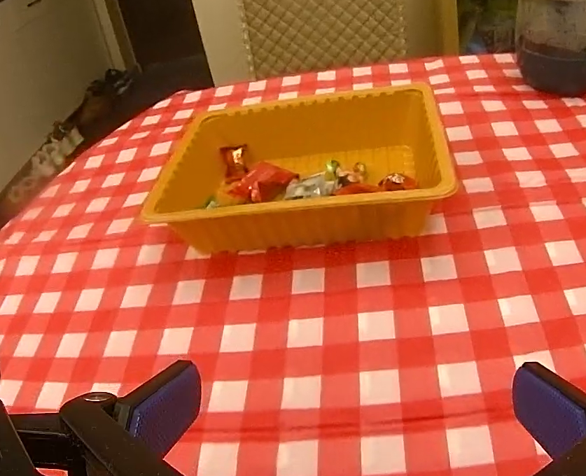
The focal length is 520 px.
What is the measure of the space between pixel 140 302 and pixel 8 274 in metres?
0.211

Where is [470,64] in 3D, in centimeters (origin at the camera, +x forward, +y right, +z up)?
(73.0, 26.4, 26.6)

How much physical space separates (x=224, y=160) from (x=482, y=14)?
1132 millimetres

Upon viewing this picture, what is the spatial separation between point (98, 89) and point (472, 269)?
3.066 metres

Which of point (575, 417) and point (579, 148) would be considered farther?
point (579, 148)

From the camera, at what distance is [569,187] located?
1.526 ft

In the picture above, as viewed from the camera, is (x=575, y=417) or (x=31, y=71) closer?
(x=575, y=417)

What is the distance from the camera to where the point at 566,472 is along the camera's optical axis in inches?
2.43

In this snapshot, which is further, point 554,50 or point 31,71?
point 31,71

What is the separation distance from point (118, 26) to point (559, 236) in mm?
3400

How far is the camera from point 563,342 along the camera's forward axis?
34.2 cm

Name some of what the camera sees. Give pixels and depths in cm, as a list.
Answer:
- orange tray (303, 227): 45.9 cm
- wrapped snacks (303, 181): 52.8 cm

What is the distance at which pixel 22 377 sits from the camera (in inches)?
16.99

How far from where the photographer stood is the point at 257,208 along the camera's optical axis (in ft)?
1.419

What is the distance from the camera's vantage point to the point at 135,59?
132.76 inches

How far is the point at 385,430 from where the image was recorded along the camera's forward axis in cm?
32.6

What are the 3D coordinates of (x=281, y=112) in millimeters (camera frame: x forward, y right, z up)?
(589, -15, 143)

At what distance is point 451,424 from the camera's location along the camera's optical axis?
317 mm
